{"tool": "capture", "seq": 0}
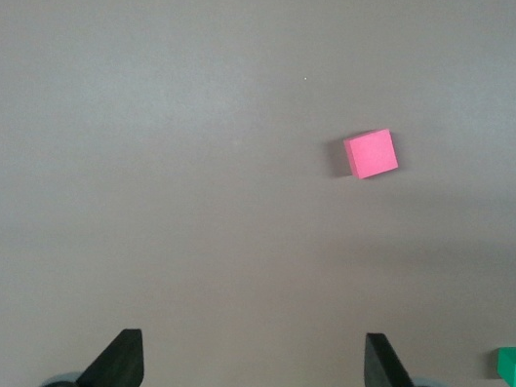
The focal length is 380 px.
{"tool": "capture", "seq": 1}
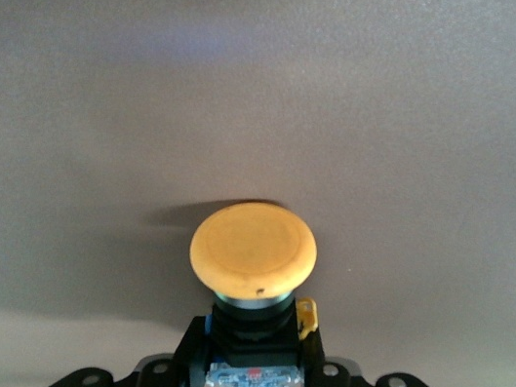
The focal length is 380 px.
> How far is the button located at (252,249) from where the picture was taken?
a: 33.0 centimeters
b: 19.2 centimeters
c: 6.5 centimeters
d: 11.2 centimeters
d: 11.2 centimeters
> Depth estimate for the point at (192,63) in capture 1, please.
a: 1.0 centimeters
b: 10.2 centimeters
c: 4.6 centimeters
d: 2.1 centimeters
b: 10.2 centimeters
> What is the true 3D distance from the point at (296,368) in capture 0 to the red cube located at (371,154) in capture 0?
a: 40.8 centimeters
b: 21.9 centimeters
a: 40.8 centimeters
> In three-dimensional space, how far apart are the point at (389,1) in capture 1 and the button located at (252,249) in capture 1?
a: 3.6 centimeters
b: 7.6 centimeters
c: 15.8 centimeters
b: 7.6 centimeters
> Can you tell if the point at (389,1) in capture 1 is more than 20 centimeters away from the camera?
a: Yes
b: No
b: No
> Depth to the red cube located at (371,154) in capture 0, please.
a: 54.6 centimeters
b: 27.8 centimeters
a: 54.6 centimeters
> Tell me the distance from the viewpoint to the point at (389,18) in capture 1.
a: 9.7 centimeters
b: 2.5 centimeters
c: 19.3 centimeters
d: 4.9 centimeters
a: 9.7 centimeters
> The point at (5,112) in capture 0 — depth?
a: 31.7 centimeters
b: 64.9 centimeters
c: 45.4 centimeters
b: 64.9 centimeters
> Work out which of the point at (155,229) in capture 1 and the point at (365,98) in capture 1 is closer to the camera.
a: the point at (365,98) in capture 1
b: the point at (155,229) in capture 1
a: the point at (365,98) in capture 1
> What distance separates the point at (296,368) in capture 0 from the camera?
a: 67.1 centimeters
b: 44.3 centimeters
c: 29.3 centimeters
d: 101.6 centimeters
a: 67.1 centimeters
